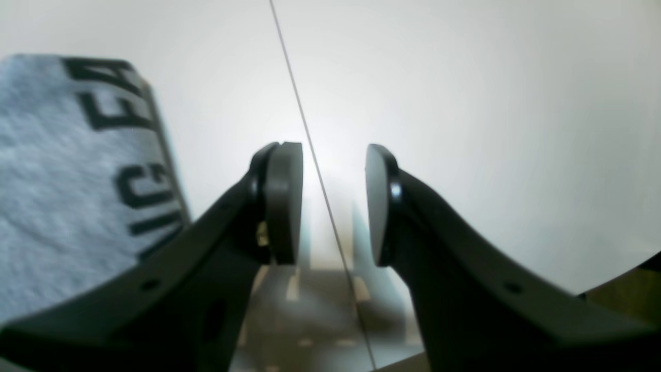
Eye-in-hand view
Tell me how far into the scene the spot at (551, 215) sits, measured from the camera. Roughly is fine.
about 8 in
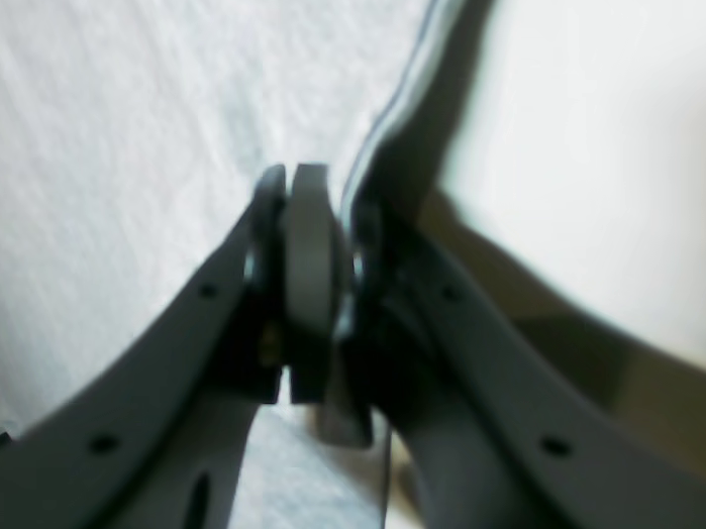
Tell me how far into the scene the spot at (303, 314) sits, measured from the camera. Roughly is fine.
about 4 in
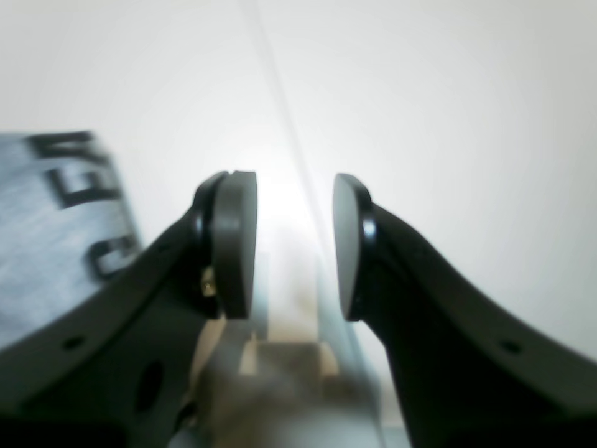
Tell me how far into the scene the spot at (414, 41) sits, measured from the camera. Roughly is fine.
about 9 in
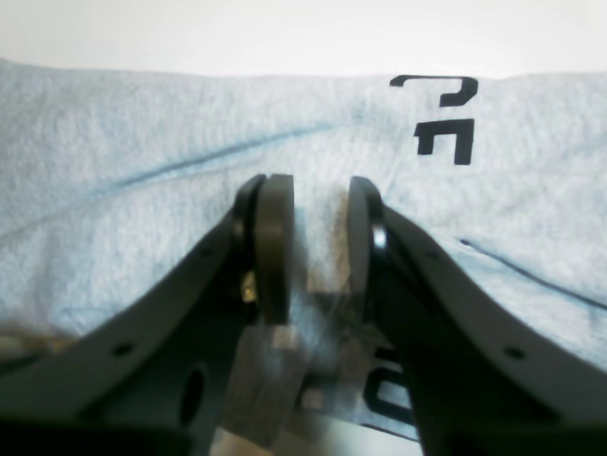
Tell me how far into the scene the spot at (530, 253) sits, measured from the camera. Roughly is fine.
about 5 in
